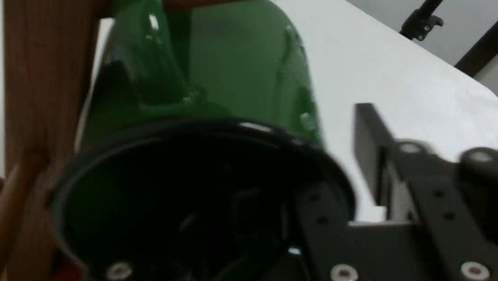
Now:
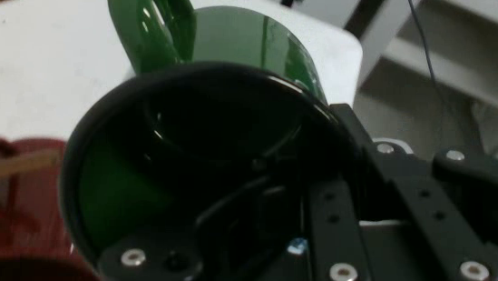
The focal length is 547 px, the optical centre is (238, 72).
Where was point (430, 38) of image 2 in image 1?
out of view
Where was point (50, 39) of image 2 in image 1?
hidden
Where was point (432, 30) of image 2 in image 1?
out of view
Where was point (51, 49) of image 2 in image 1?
hidden
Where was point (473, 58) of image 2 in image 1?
out of view
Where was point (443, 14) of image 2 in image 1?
out of view
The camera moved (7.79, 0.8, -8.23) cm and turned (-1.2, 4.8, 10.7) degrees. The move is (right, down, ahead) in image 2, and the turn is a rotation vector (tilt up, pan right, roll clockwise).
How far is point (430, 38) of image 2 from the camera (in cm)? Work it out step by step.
Match in image 1: out of view, so can't triangulate
Estimated depth ~ 129.3 cm
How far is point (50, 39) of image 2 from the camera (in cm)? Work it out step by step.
Match in image 1: hidden, so can't triangulate
Estimated depth ~ 57.1 cm
